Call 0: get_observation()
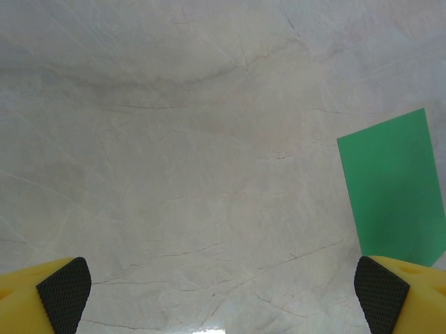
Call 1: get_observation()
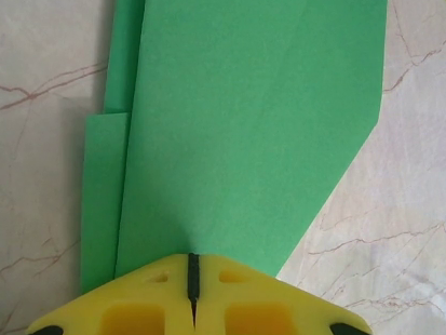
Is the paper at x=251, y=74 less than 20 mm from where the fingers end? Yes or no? no
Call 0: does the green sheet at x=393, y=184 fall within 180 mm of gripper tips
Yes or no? no
